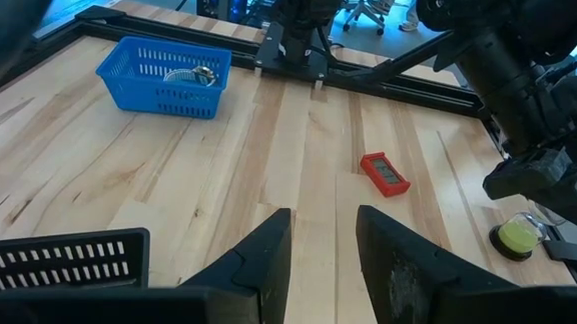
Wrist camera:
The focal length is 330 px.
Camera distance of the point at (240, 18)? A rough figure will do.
About 86 in
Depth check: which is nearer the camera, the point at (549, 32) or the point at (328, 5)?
The point at (549, 32)
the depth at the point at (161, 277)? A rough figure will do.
About 11 in
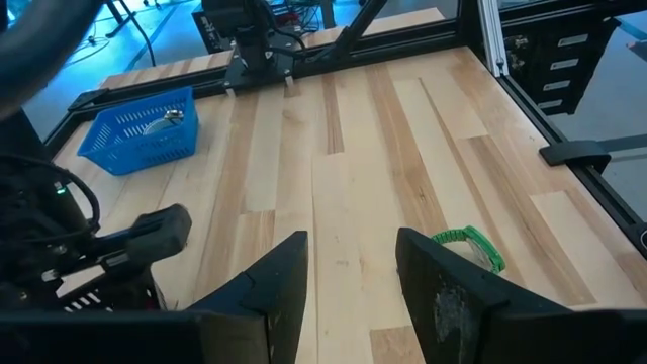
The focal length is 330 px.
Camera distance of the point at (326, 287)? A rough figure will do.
About 12 in
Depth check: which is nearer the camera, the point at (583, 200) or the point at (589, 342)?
The point at (589, 342)
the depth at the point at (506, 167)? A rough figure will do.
About 14 in
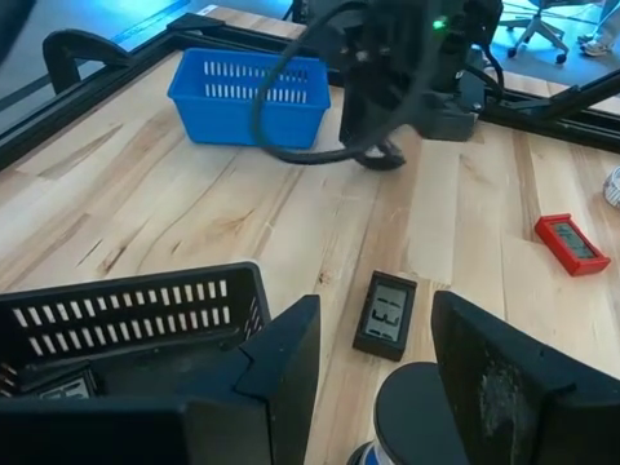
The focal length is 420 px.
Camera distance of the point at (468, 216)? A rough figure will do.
About 16 in
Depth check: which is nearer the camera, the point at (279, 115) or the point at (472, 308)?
The point at (472, 308)
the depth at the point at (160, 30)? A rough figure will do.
About 23 in
